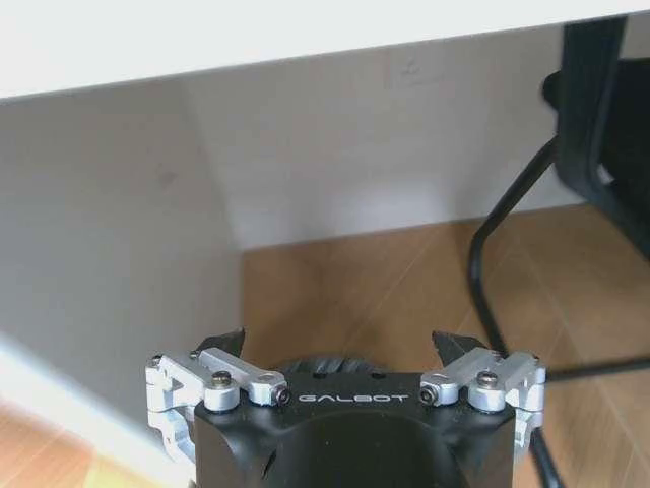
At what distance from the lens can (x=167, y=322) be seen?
1.376 feet

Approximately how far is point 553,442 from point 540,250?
36.2 cm

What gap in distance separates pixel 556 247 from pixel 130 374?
0.780 m

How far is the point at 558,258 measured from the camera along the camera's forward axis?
0.770 m

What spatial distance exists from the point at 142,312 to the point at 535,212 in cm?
78.9

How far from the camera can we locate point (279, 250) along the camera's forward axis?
86.0cm

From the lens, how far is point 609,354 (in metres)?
0.649

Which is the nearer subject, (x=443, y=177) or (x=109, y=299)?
(x=109, y=299)

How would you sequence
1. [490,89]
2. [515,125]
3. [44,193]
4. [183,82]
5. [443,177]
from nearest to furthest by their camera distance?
[44,193] → [183,82] → [490,89] → [515,125] → [443,177]

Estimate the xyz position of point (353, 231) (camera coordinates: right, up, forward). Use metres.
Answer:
(0.071, 0.034, 0.865)

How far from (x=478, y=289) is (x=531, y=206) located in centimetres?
26.0

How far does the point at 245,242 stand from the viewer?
85.2 cm

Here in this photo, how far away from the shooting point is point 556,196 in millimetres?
832

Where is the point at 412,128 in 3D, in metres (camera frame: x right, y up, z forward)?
(0.157, 0.202, 0.678)

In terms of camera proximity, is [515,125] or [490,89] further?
[515,125]

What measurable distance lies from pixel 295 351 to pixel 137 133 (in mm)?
454

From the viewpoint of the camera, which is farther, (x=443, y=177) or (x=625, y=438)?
(x=443, y=177)

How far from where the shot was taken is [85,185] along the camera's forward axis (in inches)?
11.94

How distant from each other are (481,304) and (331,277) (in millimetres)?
287

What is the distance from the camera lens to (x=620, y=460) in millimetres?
556

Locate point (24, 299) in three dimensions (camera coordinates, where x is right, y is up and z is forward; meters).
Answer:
(-0.172, -0.030, 0.228)

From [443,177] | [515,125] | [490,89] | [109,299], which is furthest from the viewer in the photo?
[443,177]

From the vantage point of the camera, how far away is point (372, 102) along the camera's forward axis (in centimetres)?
62.9
